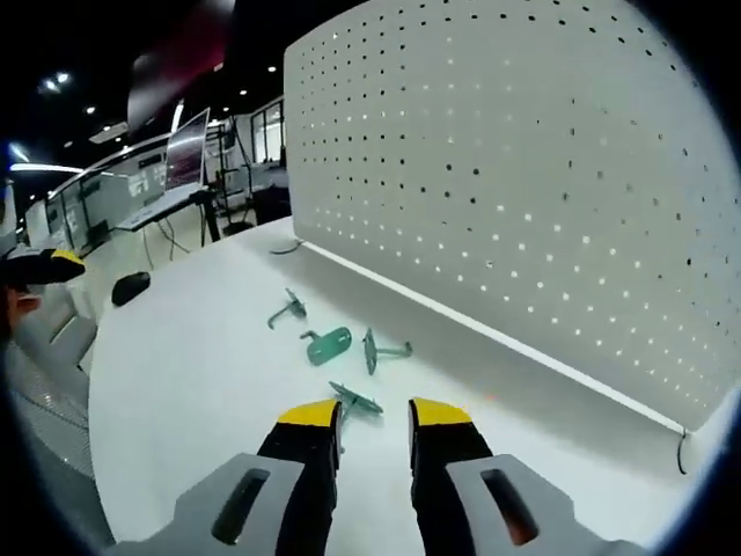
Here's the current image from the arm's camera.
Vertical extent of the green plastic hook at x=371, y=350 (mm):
19
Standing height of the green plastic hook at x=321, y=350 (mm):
23
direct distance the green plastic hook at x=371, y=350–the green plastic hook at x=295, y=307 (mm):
113
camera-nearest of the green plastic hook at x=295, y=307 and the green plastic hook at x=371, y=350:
green plastic hook at x=371, y=350
